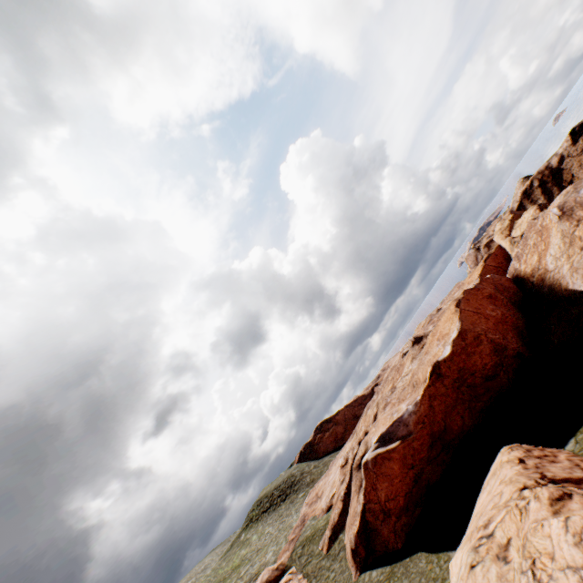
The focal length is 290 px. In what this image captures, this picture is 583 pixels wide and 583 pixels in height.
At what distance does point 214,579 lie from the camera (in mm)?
45781

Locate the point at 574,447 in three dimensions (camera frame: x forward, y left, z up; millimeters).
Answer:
(17516, -16996, -9387)

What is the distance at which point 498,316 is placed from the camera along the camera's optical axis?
32562 millimetres

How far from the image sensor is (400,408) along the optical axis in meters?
27.8

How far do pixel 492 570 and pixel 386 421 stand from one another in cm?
1639

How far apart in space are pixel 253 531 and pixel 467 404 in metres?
47.1

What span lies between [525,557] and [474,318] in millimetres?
23885

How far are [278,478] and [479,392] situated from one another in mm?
56586

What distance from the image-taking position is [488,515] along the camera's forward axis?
553 inches

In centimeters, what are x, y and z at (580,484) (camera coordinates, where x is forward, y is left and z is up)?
(1379, -1368, -911)

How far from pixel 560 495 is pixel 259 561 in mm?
40594

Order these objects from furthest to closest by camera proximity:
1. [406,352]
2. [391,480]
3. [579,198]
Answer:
[406,352] > [579,198] > [391,480]

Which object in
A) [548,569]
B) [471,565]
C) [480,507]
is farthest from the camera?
[480,507]

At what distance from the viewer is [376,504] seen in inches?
921

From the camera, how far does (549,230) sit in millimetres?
37750

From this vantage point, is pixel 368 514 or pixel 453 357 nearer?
pixel 368 514

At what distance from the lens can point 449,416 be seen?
26734mm

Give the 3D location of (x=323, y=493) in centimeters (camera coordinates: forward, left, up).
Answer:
(4175, -463, -2890)

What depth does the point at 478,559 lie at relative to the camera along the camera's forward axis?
12.3 metres

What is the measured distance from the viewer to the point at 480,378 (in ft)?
92.6

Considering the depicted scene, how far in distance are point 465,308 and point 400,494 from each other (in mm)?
19771

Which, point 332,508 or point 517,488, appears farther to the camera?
point 332,508

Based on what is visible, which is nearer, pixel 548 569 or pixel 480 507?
pixel 548 569
